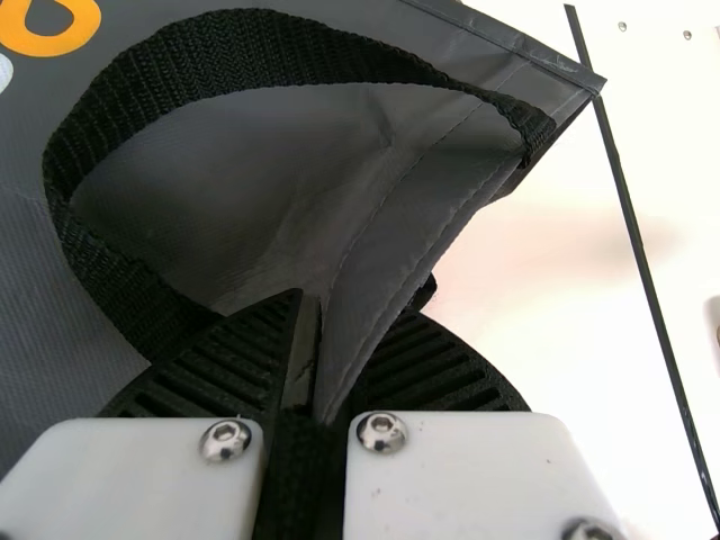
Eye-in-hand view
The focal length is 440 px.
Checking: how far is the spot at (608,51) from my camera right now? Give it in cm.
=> Roughly 52.1 centimeters.
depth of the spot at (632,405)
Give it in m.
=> Estimated at 0.424 meters.
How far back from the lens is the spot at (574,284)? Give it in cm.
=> That's 42.6 centimeters.
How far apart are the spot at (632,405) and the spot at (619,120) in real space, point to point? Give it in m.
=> My estimate is 0.316 meters.
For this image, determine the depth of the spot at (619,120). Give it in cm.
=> The camera is 50.4 centimeters from the spot at (619,120).
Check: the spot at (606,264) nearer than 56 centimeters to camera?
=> yes
